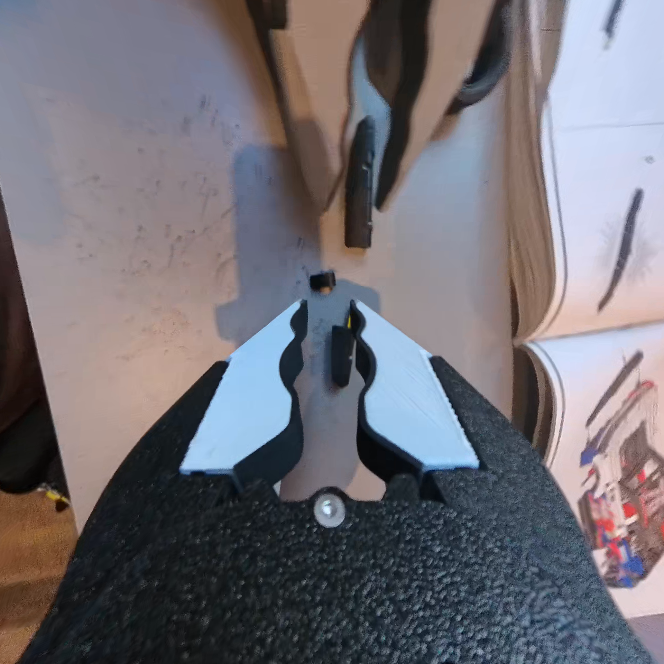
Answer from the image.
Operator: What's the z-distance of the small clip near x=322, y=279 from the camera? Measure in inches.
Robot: That's 6.4in.
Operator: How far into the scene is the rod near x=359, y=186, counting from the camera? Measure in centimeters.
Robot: Around 15.8cm.
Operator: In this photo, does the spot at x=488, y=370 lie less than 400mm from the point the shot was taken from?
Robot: Yes.
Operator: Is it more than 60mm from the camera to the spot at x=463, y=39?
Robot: Yes.
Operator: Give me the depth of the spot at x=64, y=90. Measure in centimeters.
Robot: Its depth is about 13.8cm.
